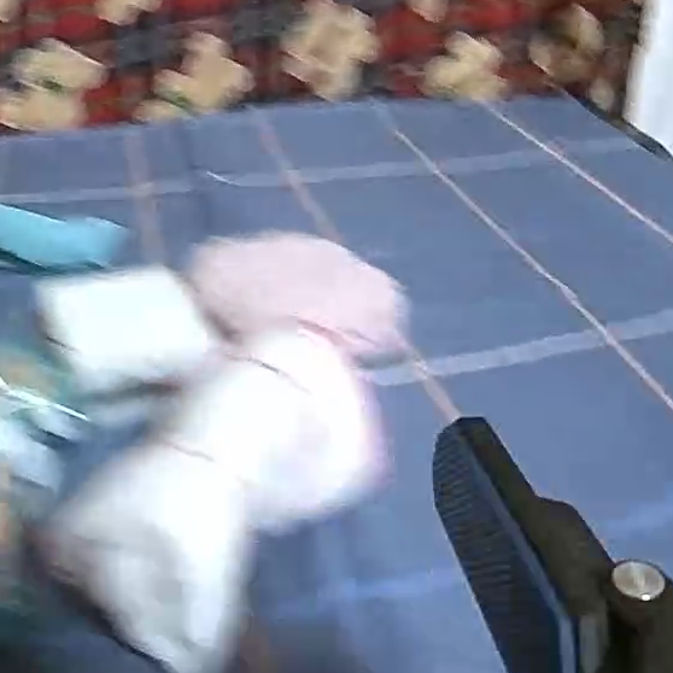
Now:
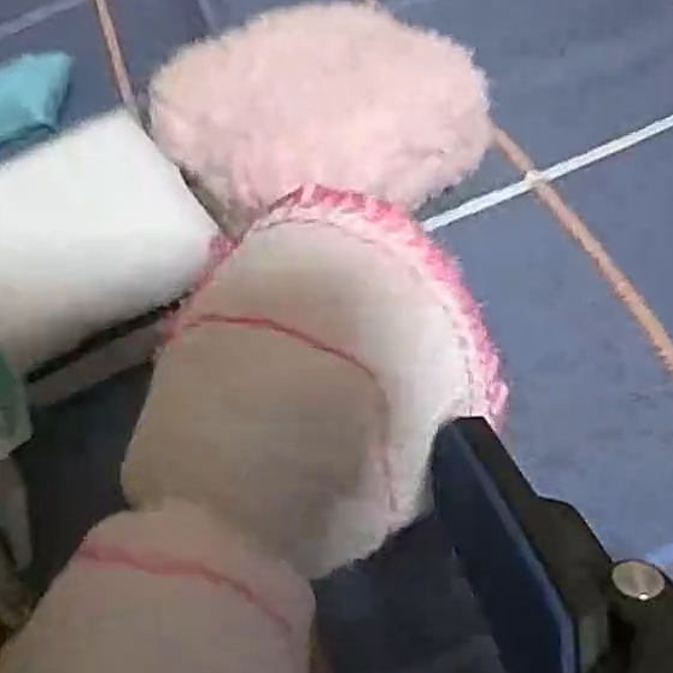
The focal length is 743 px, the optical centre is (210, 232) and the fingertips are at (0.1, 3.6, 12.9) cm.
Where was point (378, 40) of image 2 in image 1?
[344, 265]
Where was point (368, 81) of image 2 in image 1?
[334, 286]
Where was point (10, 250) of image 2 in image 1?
[85, 328]
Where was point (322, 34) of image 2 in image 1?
[308, 252]
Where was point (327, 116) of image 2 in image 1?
[305, 299]
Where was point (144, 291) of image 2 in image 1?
[172, 368]
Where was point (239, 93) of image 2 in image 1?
[250, 273]
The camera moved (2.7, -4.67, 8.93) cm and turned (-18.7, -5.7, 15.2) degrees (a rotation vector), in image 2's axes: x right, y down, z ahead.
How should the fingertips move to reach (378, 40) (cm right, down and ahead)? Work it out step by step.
Match in image 1: (344, 265)
Lens distortion: too large to triangulate
Estimated depth: about 17.1 cm
Right of the camera: about 4.0 cm
Down from the camera: about -4.6 cm
Offset = (right, down, depth) - fingertips = (4.0, -4.6, 17.1) - (0.1, 3.6, 12.9) = (3.9, -8.2, 4.2) cm
Would closing now pinch that exact spot? no
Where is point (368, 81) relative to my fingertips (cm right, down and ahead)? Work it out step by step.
Match in image 1: (334, 286)
Lens distortion: small
Without the rotation = (334, 286) rotated by (18.7, 5.7, -15.2) degrees = (395, -7)
Shift in y = -7 - 81 = -88 px
Pixels from centre = -7 - 232 = -239 px
Depth = (focal length * move down - pixels from centre * move ahead) / shift = (743 * (-4.67) - (-239) * 8.93) / (-88) = (-3469.81 - (-2134.27)) / (-88) = -1335.54 / (-88) = 15.2 cm
Right of the camera = (x - centre x) * depth / focal length = (368 - 210) * 15.2 / 743 = 3.2 cm
Down from the camera = (y - centre y) * depth / focal length = (81 - 232) * 15.2 / 743 = -3.1 cm
Offset = (right, down, depth) - fingertips = (3.2, -3.1, 15.2) - (0.1, 3.6, 12.9) = (3.1, -6.7, 2.3) cm
Would closing now pinch that exact spot? no
